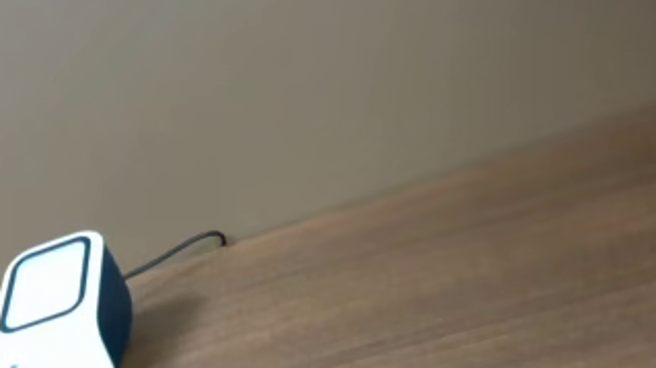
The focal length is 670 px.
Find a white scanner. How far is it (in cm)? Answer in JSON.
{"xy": [54, 352], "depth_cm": 46.7}
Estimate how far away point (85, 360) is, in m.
0.47
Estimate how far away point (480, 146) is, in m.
0.61
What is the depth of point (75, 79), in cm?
57.9
